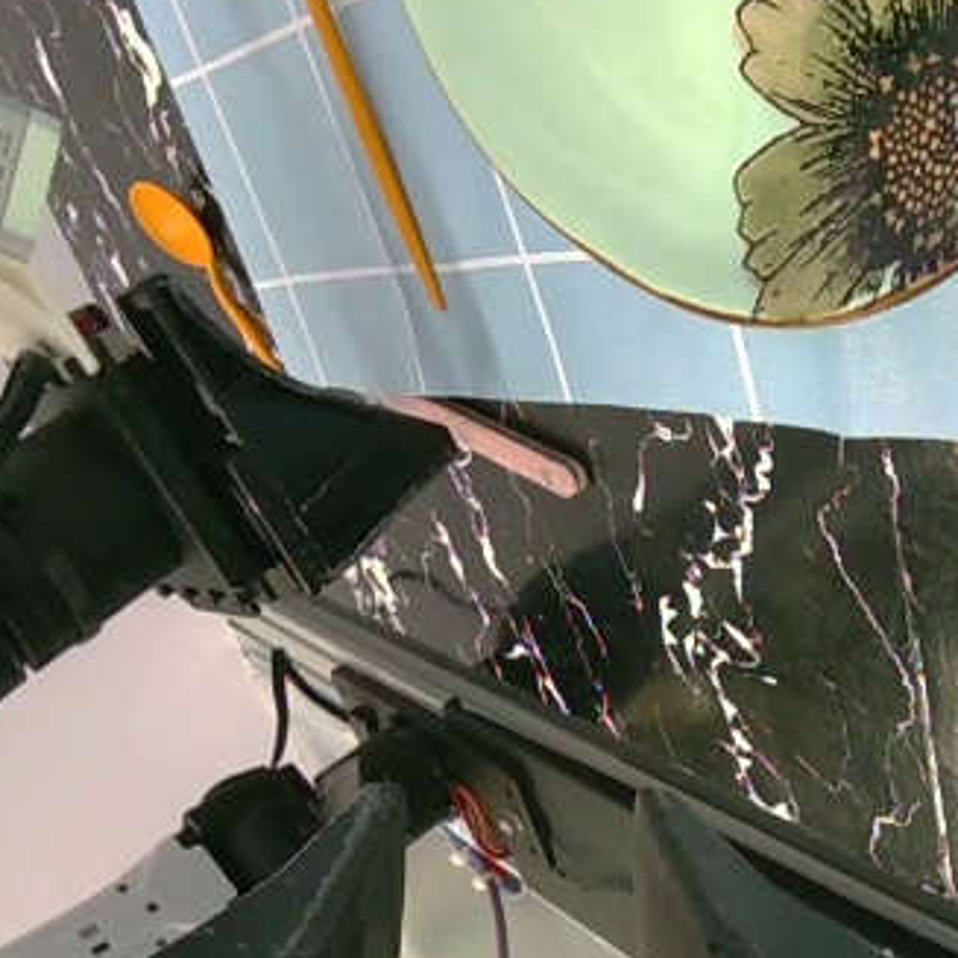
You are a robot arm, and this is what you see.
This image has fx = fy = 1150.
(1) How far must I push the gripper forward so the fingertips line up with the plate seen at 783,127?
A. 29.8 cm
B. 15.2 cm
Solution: B
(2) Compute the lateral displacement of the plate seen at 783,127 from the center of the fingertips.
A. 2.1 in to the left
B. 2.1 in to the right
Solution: B
